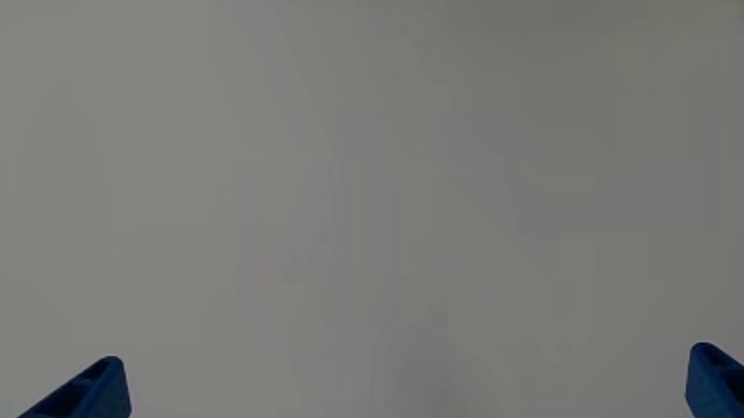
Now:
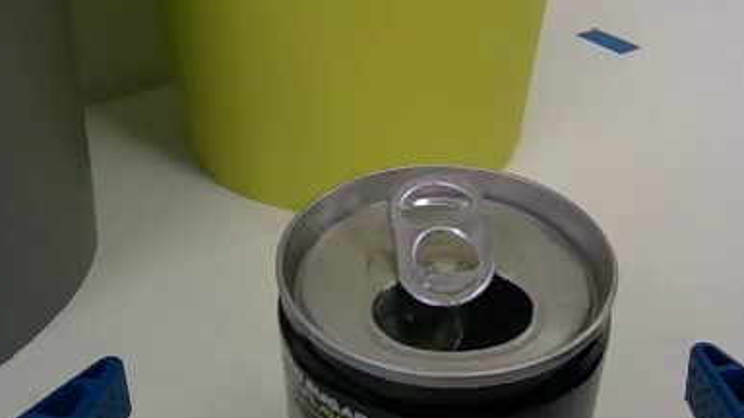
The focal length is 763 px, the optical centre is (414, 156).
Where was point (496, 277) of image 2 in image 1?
out of view
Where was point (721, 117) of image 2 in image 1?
out of view
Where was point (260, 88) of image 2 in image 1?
out of view
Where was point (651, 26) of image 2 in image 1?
out of view
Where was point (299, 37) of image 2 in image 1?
out of view
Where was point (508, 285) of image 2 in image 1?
out of view
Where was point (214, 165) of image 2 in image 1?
out of view
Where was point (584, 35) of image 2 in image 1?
out of view
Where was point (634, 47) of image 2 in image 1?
out of view
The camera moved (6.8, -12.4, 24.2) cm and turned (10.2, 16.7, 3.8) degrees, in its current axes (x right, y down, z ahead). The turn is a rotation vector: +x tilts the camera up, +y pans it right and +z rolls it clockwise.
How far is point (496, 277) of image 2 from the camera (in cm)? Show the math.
In image 1: out of view, so can't triangulate
Depth by eye: about 11.9 cm
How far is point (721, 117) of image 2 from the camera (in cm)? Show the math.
In image 1: out of view, so can't triangulate
Depth by eye: about 38.5 cm
